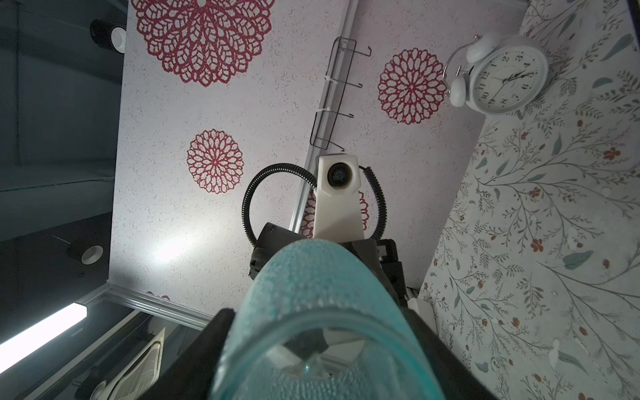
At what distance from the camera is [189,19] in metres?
0.587

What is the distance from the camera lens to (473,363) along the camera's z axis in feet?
1.189

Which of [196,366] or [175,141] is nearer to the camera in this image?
[196,366]

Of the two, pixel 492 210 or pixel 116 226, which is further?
pixel 116 226

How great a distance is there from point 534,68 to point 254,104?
0.575 m

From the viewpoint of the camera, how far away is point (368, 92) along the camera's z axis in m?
0.579

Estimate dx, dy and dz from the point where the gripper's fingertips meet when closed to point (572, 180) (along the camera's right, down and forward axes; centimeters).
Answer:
(32.9, -6.7, 19.3)

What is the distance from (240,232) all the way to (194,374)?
2.091 feet

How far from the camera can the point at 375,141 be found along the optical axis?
1.962 feet

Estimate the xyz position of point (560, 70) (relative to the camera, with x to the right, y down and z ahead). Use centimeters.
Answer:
(37.7, -18.1, 34.7)

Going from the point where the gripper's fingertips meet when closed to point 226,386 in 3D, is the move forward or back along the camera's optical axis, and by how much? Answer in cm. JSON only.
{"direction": "back", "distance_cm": 3.5}

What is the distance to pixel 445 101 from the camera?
56.9 cm

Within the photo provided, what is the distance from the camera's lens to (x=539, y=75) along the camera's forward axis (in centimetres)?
35.3

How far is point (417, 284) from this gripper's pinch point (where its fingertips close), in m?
0.655

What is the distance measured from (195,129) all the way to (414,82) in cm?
60.1

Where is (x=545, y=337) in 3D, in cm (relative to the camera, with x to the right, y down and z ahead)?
(27.6, 16.2, 27.1)

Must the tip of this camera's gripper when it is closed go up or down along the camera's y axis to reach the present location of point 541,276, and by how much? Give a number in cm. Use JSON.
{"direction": "down", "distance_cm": 5.1}

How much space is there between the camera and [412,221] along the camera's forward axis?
2.048 feet

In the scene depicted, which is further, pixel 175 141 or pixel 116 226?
pixel 116 226

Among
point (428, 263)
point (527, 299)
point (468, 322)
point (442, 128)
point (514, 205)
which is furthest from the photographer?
point (428, 263)

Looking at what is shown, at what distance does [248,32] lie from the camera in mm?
579

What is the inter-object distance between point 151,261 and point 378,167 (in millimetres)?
751

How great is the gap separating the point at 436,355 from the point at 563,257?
13.30 inches

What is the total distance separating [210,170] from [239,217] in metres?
0.152

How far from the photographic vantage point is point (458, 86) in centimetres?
39.0

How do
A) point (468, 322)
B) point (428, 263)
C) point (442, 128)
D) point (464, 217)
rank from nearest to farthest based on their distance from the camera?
point (468, 322)
point (464, 217)
point (442, 128)
point (428, 263)

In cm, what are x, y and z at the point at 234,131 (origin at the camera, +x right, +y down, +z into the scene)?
(-23.2, -16.4, 62.2)
